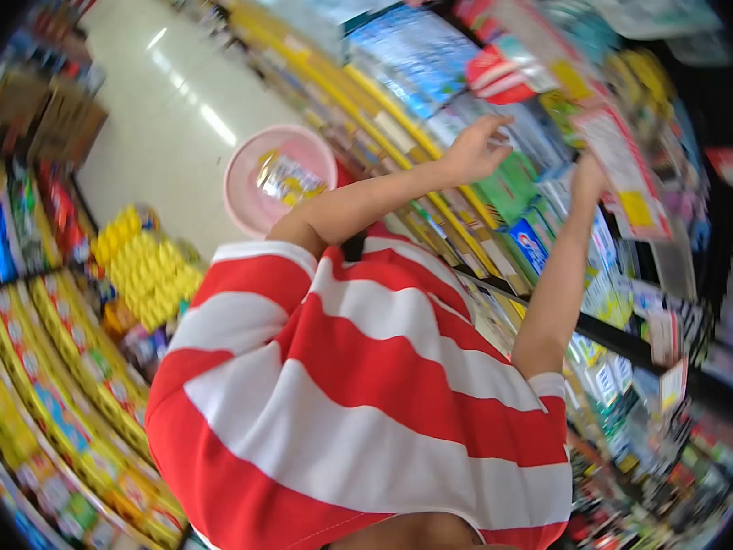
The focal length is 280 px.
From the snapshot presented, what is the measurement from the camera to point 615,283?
406mm

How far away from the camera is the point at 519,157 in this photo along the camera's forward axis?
0.434m

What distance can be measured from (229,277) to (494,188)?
0.435m

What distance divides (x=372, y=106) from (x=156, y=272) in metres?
1.195

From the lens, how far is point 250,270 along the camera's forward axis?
0.217 metres

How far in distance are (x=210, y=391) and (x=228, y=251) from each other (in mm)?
164

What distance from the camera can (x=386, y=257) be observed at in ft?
1.192

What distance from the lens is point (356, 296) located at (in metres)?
0.222

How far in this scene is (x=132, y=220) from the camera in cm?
98.5

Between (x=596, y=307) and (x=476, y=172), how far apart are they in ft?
1.356

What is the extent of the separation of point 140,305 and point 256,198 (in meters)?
0.951

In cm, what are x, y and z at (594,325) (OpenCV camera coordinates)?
(35.8, 7.9, 33.1)

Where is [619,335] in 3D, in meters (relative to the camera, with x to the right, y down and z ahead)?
(0.376, 0.090, 0.284)

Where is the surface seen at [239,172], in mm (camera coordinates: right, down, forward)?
(-404, -324, 787)

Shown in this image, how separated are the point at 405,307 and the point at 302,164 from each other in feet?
2.172

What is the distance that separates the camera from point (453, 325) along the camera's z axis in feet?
0.943

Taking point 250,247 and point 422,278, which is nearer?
point 250,247

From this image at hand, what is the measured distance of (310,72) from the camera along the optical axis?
53.7 centimetres

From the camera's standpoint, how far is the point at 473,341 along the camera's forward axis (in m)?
0.281
